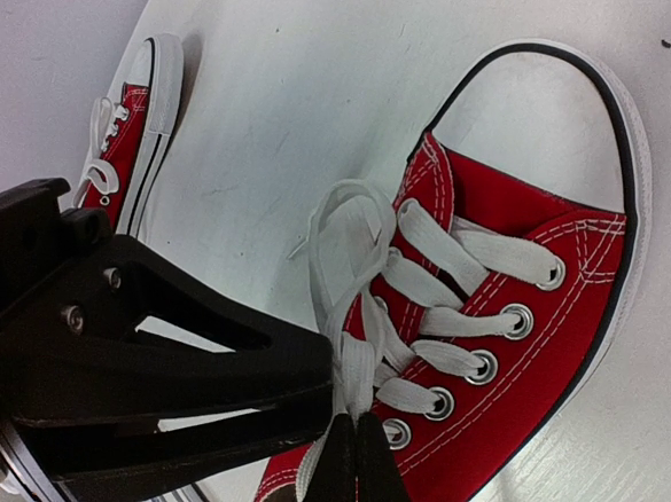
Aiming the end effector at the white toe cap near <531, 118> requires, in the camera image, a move up.
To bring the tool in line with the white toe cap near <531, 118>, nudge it right.
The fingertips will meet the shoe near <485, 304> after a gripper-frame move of 33 mm right, 22 mm up and 23 mm forward.
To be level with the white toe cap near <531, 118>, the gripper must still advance 43 mm.
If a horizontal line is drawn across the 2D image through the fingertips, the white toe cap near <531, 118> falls above it.
